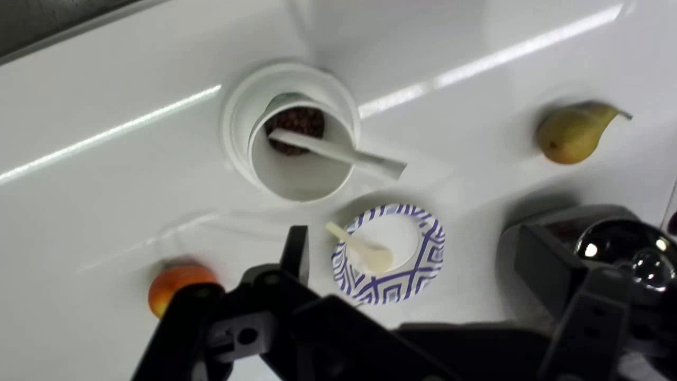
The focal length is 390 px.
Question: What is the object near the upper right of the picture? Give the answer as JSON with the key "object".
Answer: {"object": "pear"}

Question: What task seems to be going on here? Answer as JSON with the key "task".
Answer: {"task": "scooping or transferring food between containers with a spoon"}

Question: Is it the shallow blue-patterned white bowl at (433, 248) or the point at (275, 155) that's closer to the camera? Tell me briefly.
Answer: I'd say the point at (275, 155).

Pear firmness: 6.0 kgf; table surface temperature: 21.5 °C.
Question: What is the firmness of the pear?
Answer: 6.0 kgf

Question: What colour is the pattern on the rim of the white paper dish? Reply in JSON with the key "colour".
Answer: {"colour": "blue"}

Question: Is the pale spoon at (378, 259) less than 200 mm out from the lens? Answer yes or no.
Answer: No

